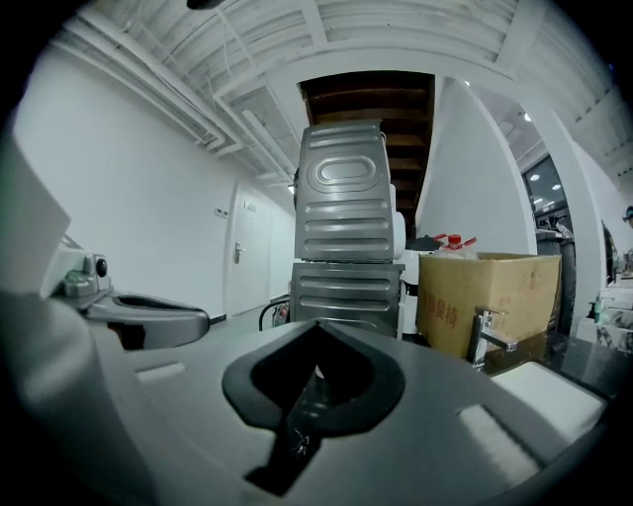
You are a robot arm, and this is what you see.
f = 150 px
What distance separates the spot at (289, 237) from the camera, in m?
about 3.53m
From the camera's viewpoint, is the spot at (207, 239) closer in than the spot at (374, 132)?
no
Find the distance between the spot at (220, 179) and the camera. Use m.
about 1.66m
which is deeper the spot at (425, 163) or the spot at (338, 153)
the spot at (425, 163)
